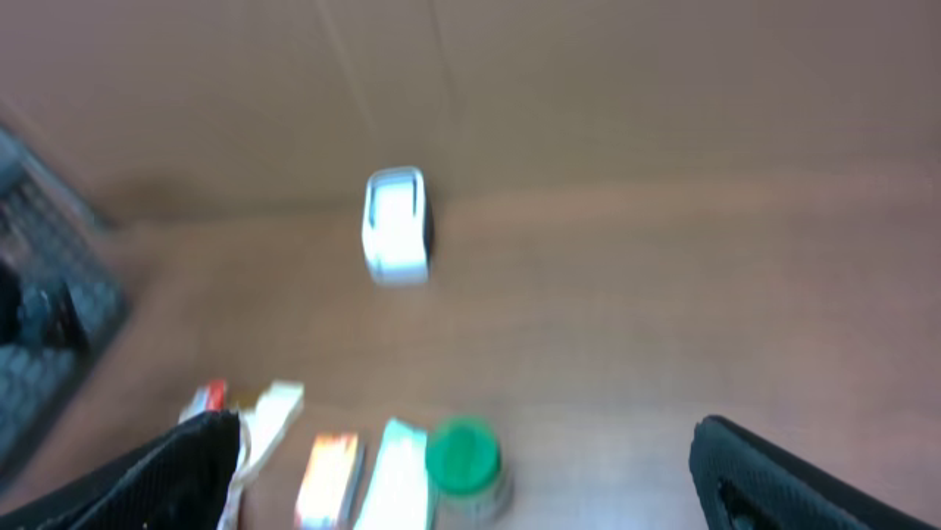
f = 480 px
[request] distance left right from fingers to the green-lidded jar at pixel (465, 464) in inches? Digits only. Count right as positive.
[reply] -0.1
[request] In the wrist cam view, is the green-lidded jar at pixel (465, 464) up or down from where the gripper points, and by how much in inches? Digits only. Count down as positive.
[reply] 9.9
[request] What's the approach-axis offset to the green-lidded jar at pixel (465, 464) from the fingertips in inches? Digits only.
[reply] 8.9
